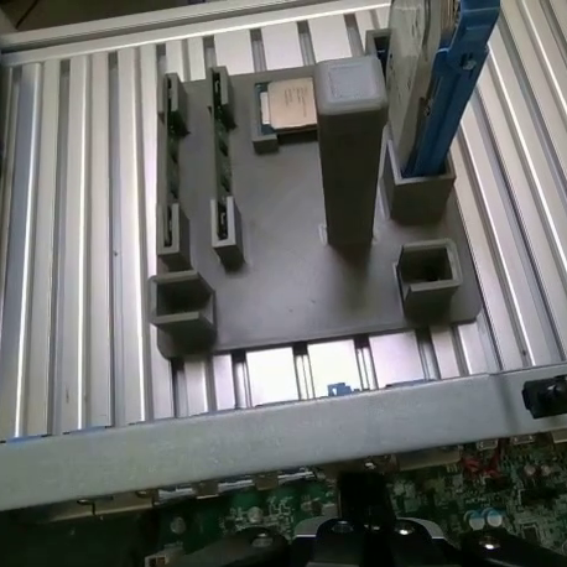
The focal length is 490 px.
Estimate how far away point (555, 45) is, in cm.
38.7
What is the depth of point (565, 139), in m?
0.357
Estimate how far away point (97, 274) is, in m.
0.336
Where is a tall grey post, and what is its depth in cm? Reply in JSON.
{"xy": [347, 86], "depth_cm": 19.7}
